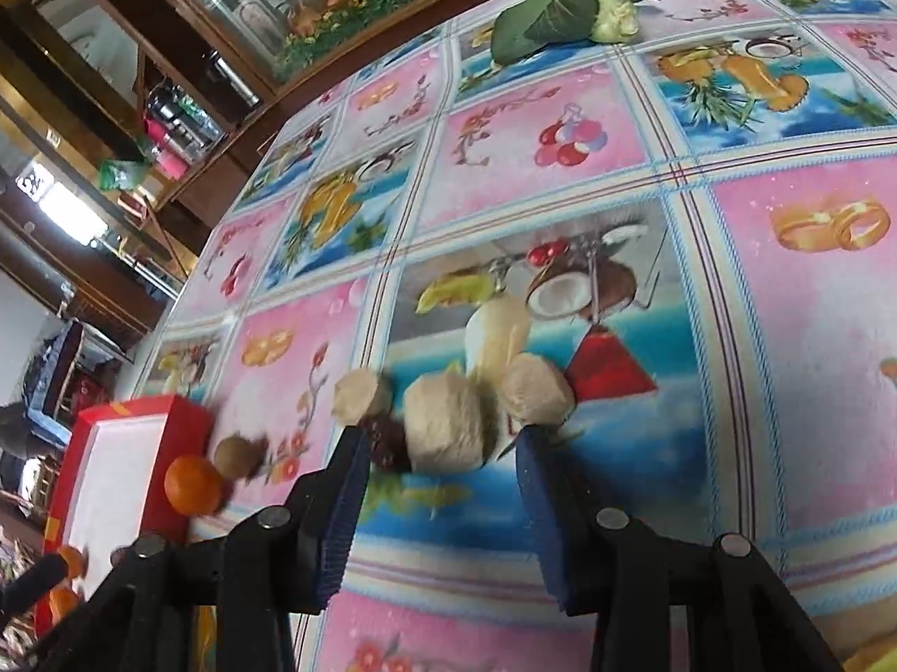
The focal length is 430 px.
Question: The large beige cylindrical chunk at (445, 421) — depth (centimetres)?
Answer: 12.3 centimetres.

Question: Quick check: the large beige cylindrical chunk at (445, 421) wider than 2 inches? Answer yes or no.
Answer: No.

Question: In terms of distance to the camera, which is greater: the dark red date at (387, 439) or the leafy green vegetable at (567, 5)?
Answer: The leafy green vegetable.

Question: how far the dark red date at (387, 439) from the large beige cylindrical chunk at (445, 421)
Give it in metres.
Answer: 0.035 metres.

